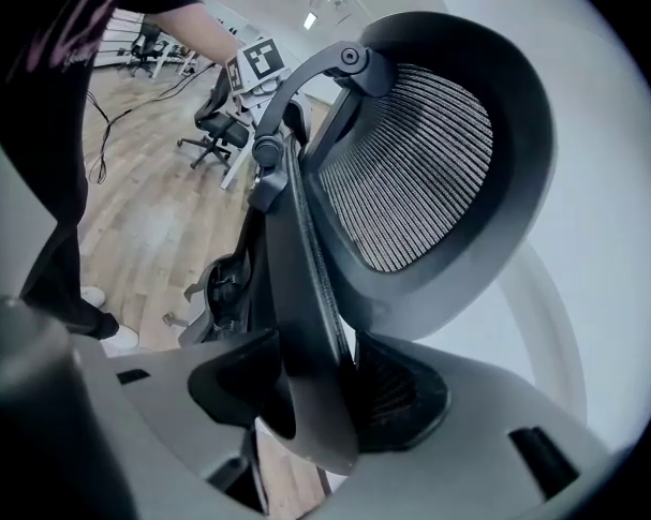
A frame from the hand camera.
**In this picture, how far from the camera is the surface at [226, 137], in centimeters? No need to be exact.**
121 cm.

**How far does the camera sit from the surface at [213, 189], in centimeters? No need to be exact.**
130 cm.

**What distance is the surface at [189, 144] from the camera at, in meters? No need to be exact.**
1.22 m.

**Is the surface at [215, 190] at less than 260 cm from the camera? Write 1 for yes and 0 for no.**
1

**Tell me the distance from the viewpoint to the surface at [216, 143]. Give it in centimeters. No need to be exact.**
131 cm.

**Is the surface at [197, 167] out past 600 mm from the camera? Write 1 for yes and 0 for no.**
1

